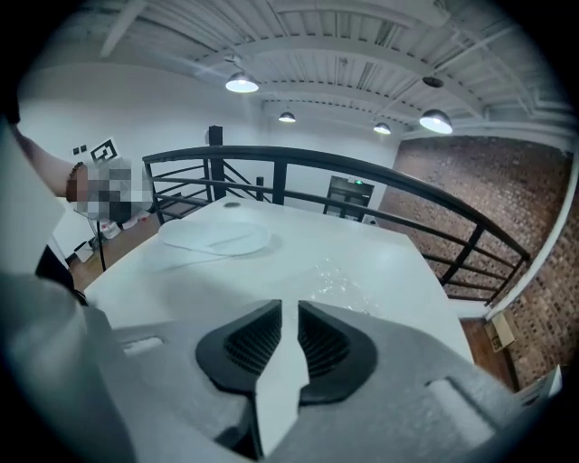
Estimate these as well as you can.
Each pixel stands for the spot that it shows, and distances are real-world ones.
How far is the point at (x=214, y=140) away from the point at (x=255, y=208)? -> 1.92 m
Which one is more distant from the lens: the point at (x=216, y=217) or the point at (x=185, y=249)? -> the point at (x=216, y=217)
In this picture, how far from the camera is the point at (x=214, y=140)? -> 1.60 m
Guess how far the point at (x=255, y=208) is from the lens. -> 0.49 m
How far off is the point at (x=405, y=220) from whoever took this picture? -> 0.61 m
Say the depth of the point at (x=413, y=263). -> 0.32 m
